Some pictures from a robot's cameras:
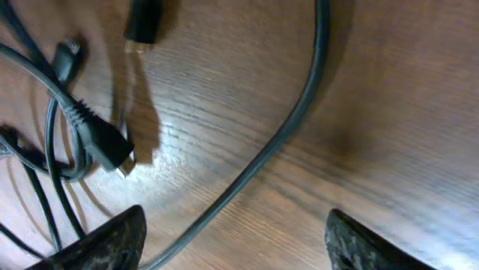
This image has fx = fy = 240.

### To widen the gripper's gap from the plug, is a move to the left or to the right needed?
right

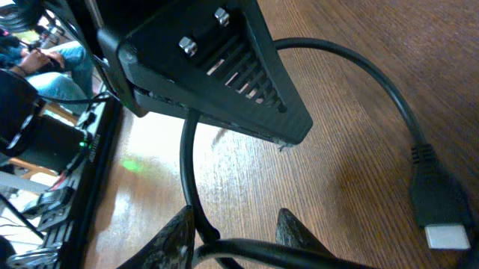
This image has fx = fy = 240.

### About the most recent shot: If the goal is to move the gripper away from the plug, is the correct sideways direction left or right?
left

